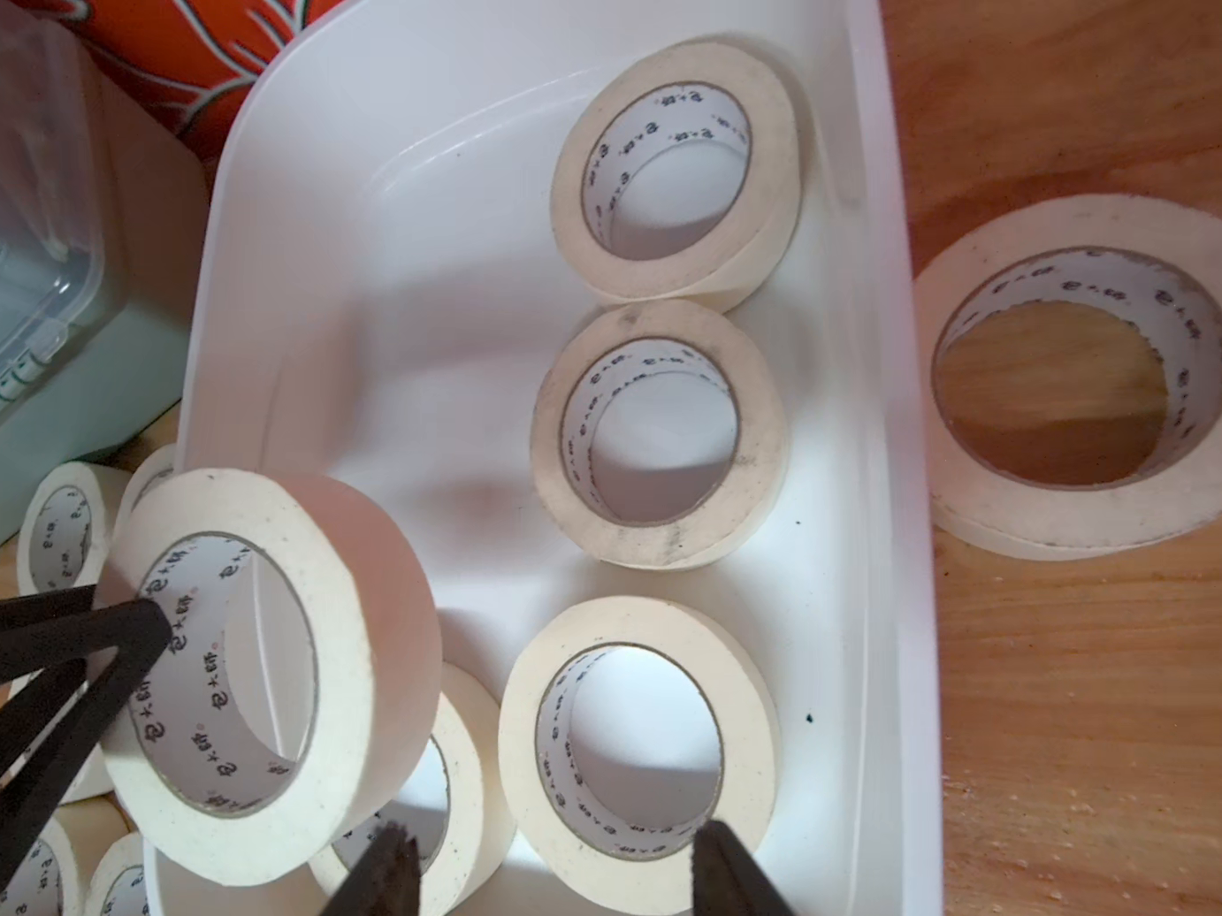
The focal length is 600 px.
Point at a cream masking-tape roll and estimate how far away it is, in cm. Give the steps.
Pixel: (701, 97)
Endpoints: (557, 164), (800, 183)
Size in the image = √((800 − 557)² + (183 − 164)²) = 244 px
Physical size ≈ 11.7 cm
Distance = focal length × physical size ÷ size in the image = 600 × 11.7 ÷ 244 = 28.8 cm
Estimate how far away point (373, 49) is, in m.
0.338
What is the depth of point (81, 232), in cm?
34.4
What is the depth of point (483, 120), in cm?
36.8
